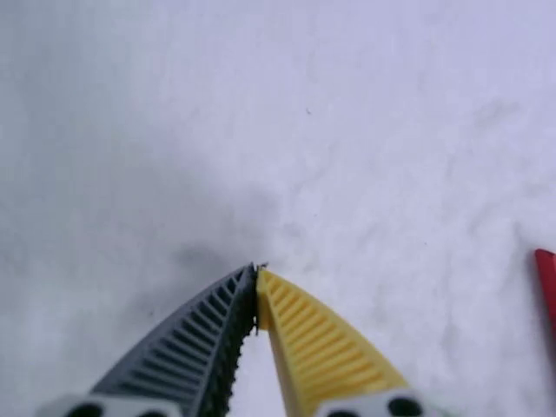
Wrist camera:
Operator: Based on this photo, what's the distance between the spot at pixel (x=106, y=324) and the spot at pixel (x=455, y=221), in centimeters?
Robot: 12.7
Operator: Depth to the spot at pixel (x=266, y=266), please. (Unit: centimeters)
Robot: 13.8
Operator: Next, the distance between the spot at pixel (x=407, y=238) and the spot at pixel (x=411, y=248). (Unit: centimeters)
Robot: 0.4
Operator: Less than 10 cm from the camera: is that where the spot at pixel (x=106, y=324) is?
Robot: No.
Operator: How much distance separates the camera from the spot at pixel (x=56, y=359), in centimeters?
Robot: 13.9
Operator: Work out how far the spot at pixel (x=349, y=32) is from the camera's viewpoint. (Unit: centimeters)
Robot: 13.2
Operator: Find the depth of the spot at pixel (x=455, y=221). (Unit: centimeters)
Robot: 13.6
Operator: What distance separates the spot at pixel (x=56, y=359) from the spot at pixel (x=349, y=32), in centimeters?
Robot: 15.2
